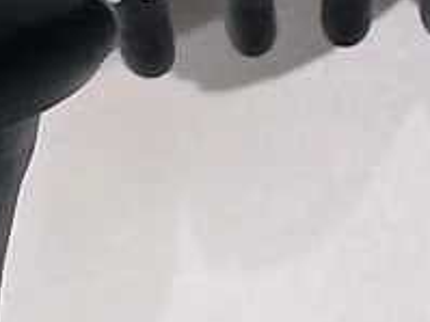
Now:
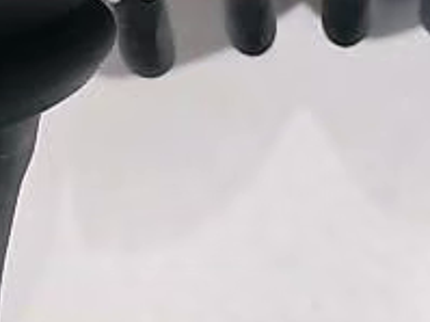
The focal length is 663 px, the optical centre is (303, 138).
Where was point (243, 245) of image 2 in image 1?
[368, 253]
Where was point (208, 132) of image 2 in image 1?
[320, 139]
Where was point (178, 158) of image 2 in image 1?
[291, 168]
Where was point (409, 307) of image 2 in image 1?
out of view
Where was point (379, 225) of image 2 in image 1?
out of view
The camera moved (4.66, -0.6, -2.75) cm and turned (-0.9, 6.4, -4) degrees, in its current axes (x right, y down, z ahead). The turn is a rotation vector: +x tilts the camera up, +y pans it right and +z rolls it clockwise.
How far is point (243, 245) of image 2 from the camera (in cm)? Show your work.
Match in image 1: (368, 253)
Lens distortion: small
With the camera's turn undone = (368, 253) rotated by (0.9, -6.4, 4) degrees = (286, 244)
Shift in x = 286 − 243 = 43 px
Pixels from centre = 286 − 303 = -17 px
Depth = (focal length × move right − pixels from centre × move ahead) / shift = (663 × 4.66 − (-17) × (-2.75)) / 43 = (3089.58 − 46.75) / 43 = 3042.83 / 43 = 70.8 cm
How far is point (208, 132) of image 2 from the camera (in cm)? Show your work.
Match in image 1: (320, 139)
Lens distortion: small
With the camera's turn undone = (320, 139) rotated by (0.9, -6.4, 4) degrees = (246, 127)
Shift in x = 246 − 208 = 38 px
Pixels from centre = 246 − 303 = -57 px
Depth = (focal length × move right − pixels from centre × move ahead) / shift = (663 × 4.66 − (-57) × (-2.75)) / 38 = (3089.58 − 156.75) / 38 = 2932.83 / 38 = 77.2 cm
